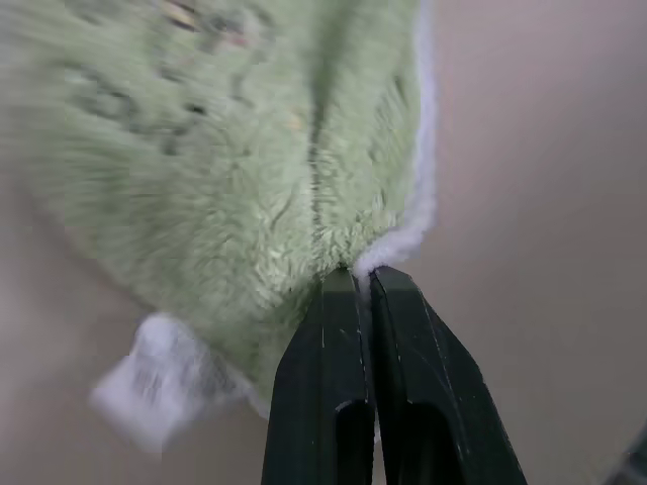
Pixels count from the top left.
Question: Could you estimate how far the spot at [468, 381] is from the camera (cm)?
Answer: About 6.2 cm.

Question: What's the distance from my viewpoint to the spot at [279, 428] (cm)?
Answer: Close to 5.6 cm.

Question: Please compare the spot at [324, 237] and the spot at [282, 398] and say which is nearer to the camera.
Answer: The spot at [282, 398] is in front.

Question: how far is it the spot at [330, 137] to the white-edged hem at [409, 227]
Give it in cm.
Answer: Roughly 3.0 cm.

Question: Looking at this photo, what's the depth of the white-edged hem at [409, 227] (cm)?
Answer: Estimated at 10.0 cm.

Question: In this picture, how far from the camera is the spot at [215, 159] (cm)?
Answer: That's 8.3 cm.

